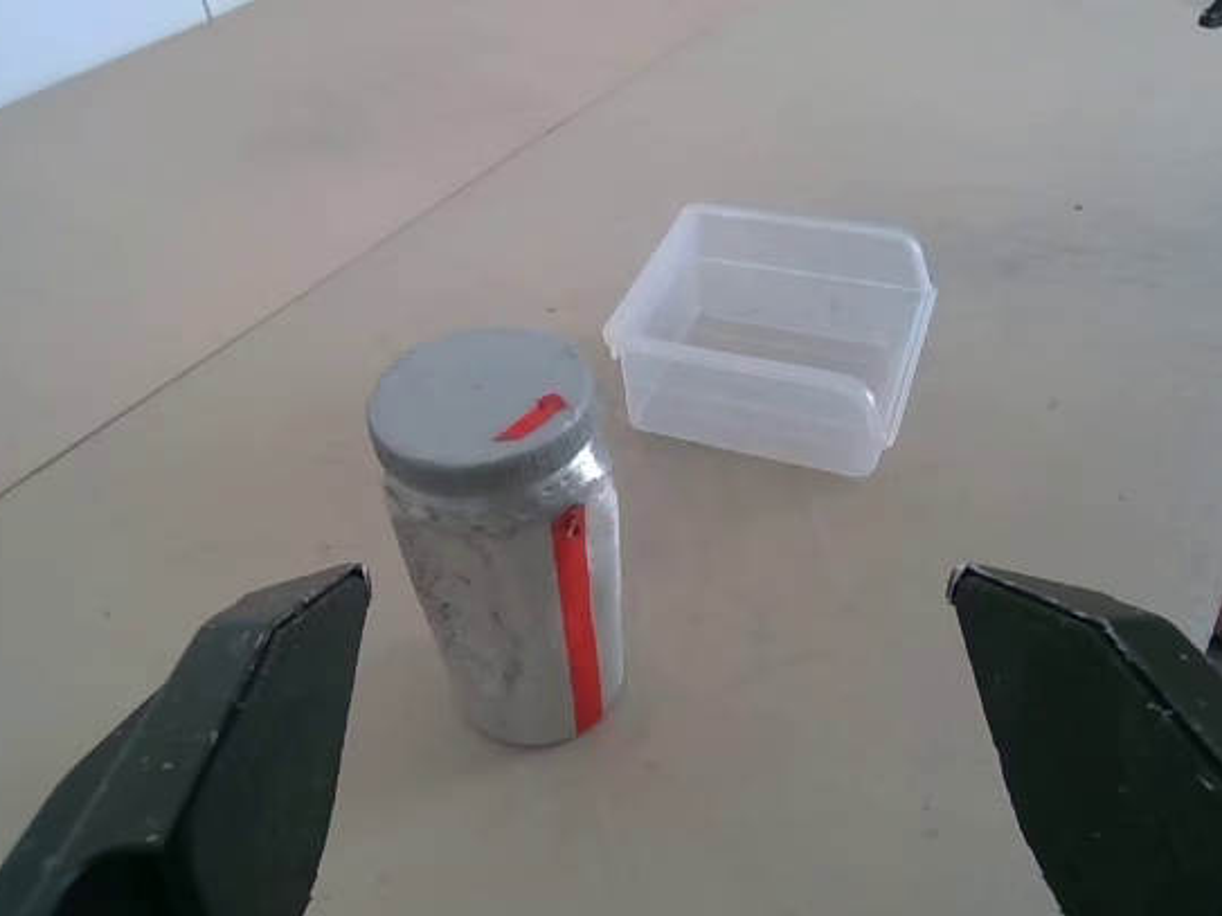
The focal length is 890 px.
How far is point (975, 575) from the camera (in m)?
0.099
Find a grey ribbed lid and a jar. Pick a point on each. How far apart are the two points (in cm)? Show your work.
Grey ribbed lid: at (446, 406), depth ≈ 18.4 cm
Jar: at (500, 494), depth ≈ 18.0 cm
Gap across the image ≈ 2.2 cm
Depth gap = 18.4 − 18.0 = 0.4 cm
Total distance = √(gap across the image² + depth gap²) = √(2.2² + 0.4²) = 2.2 cm
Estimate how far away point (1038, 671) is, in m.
0.086
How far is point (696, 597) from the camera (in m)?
0.273
